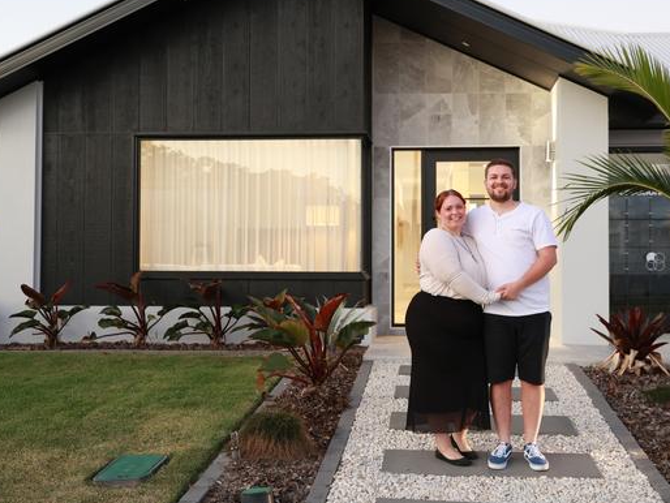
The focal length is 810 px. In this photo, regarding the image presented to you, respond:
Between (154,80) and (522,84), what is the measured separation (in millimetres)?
4496

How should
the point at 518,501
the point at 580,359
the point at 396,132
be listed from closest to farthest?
the point at 518,501, the point at 580,359, the point at 396,132

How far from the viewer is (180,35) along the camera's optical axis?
929cm

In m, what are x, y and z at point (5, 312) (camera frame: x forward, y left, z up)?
(9.25, 3.83, -0.71)

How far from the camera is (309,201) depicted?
944cm

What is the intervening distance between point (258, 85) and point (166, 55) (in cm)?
116

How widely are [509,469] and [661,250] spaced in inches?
274

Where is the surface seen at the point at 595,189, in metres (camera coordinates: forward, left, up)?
(5.71, -1.81, 0.43)

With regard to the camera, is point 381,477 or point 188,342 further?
point 188,342

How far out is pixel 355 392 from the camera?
6.64m

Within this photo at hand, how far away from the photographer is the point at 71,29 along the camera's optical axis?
870cm

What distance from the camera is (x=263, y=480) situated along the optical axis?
435 cm

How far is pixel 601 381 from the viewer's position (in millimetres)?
7103

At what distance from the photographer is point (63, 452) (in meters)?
4.83

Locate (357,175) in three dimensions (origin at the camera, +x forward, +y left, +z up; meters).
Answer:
(9.36, -0.26, 0.88)

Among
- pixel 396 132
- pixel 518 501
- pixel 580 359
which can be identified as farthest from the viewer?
pixel 396 132

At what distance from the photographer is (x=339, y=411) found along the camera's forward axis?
5968mm

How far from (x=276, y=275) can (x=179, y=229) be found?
130 centimetres

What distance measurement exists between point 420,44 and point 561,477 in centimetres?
684

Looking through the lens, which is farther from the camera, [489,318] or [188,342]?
[188,342]

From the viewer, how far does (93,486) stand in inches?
166

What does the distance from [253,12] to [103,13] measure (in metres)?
1.69

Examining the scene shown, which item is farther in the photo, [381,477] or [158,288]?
[158,288]
